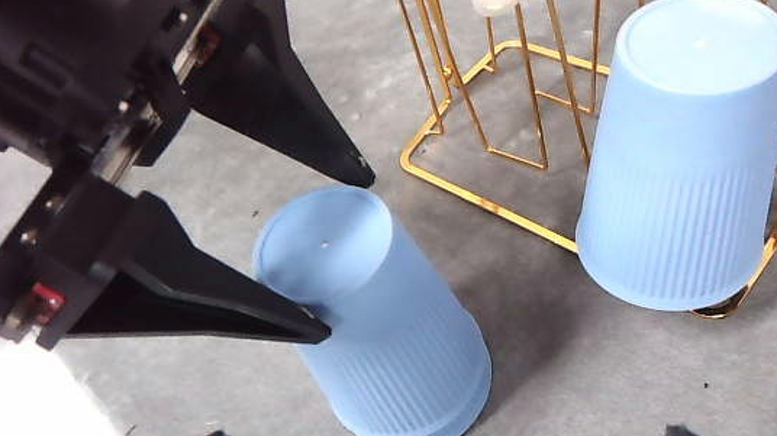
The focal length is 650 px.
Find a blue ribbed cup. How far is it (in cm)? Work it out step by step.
Pixel: (402, 367)
Opposite edges: (304, 361), (442, 279)
Span in the image = sqrt((442 - 304)^2 + (361 - 279)^2) = 161 px
Real span ≈ 6.5 cm
Distance from the camera = focal length * real span / span in the image = 650 * 6.5 / 161 = 26.2 cm
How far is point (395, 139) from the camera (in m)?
0.445
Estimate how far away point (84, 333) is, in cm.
19.1
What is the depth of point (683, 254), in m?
0.259
